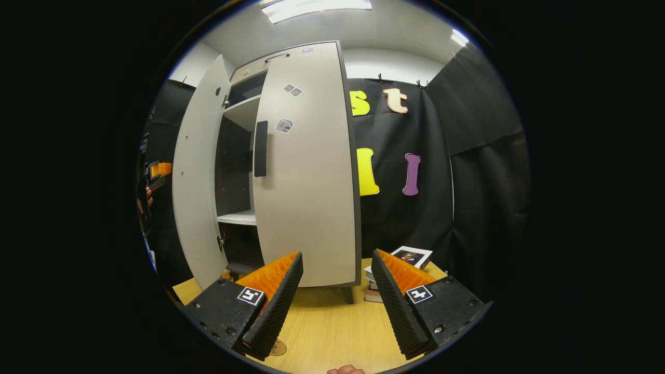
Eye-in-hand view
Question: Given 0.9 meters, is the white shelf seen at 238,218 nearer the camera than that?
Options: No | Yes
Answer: Yes

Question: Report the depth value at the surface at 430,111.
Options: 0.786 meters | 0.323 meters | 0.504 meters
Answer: 0.786 meters

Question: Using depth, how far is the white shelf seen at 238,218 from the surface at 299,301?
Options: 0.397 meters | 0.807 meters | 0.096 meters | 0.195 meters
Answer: 0.397 meters

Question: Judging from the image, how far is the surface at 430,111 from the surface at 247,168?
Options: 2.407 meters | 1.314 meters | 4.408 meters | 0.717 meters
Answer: 1.314 meters

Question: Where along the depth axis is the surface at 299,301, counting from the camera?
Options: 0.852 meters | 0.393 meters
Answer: 0.393 meters

